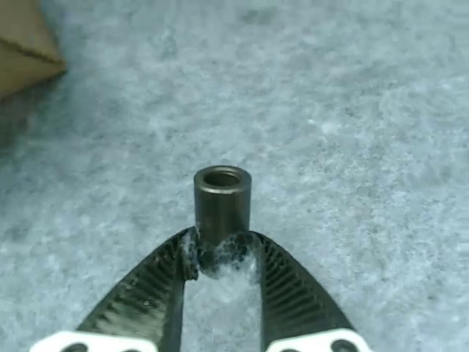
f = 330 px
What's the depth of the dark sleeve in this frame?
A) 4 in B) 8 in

A

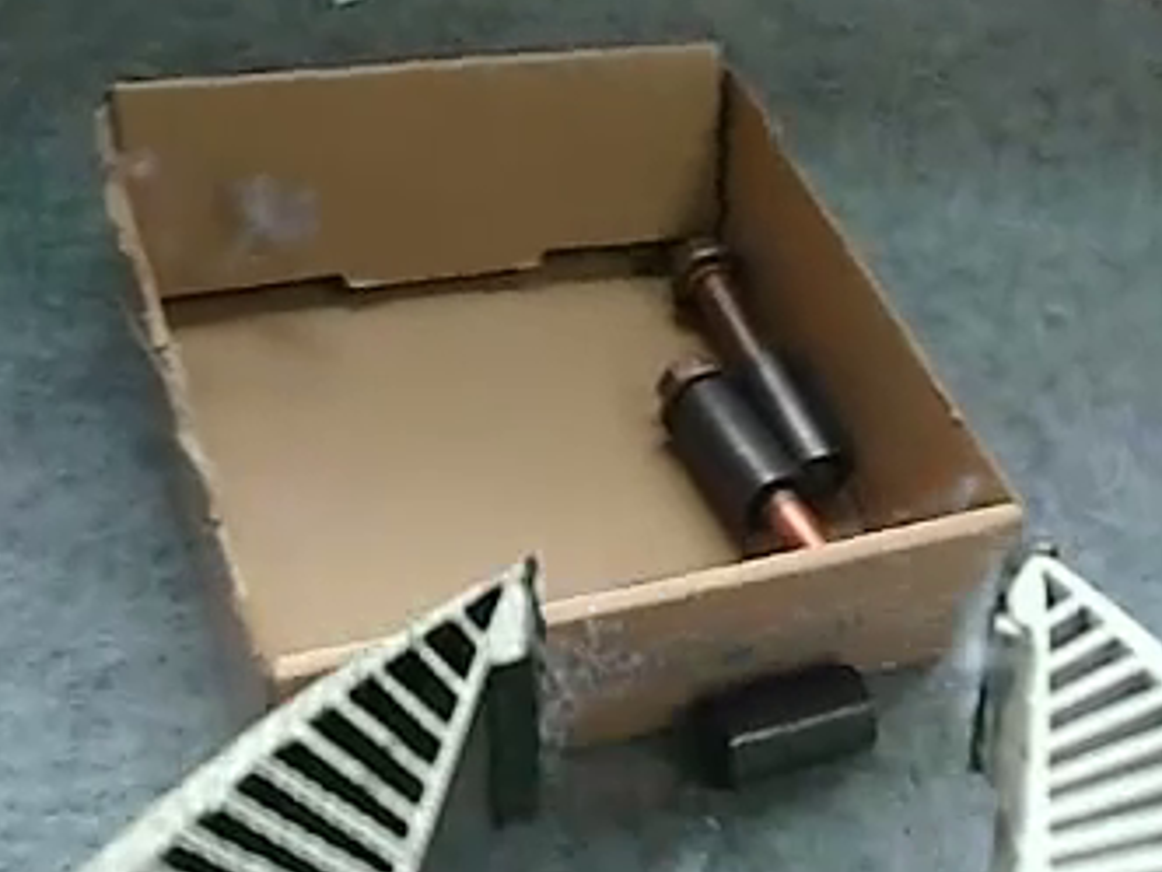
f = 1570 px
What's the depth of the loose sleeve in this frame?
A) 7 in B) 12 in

B

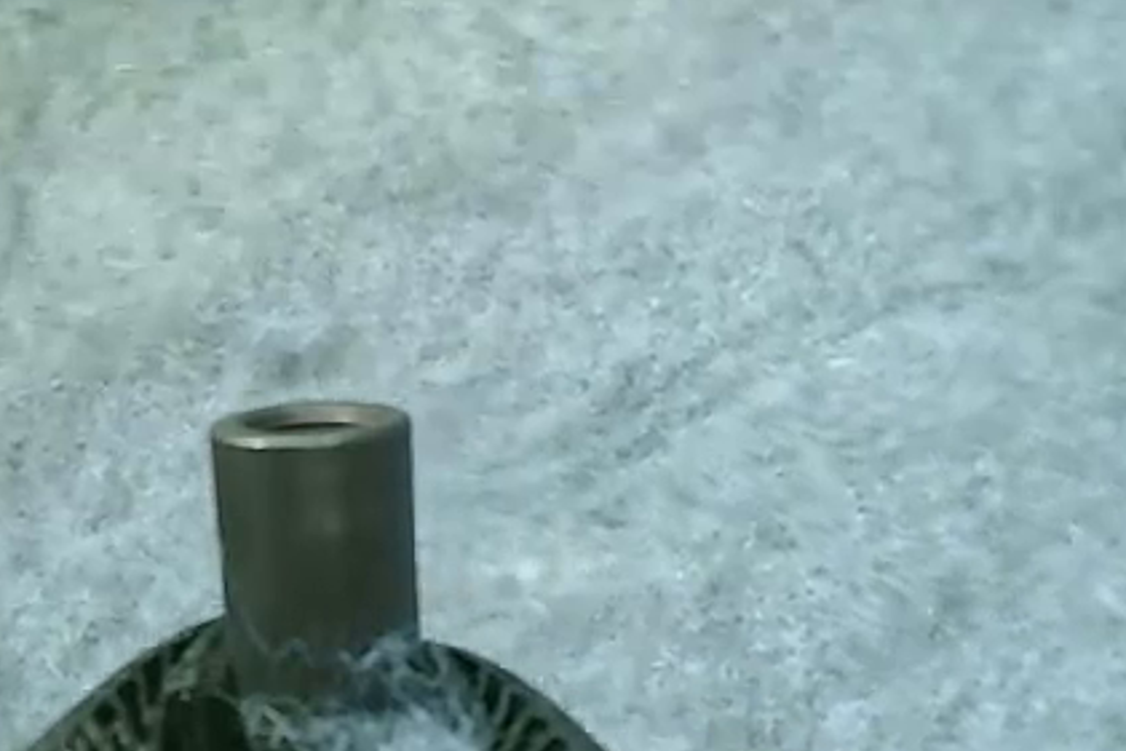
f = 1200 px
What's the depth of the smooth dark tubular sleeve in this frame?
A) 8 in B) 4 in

B

